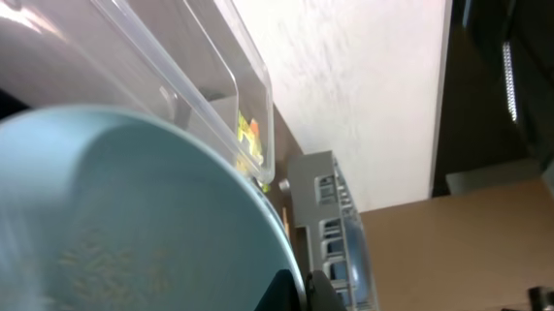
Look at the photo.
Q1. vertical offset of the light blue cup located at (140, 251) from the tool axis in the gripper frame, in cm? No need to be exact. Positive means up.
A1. -2

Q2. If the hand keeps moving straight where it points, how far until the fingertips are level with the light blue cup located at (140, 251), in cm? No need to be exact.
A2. 4

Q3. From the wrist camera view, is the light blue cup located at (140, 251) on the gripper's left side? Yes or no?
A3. Yes.

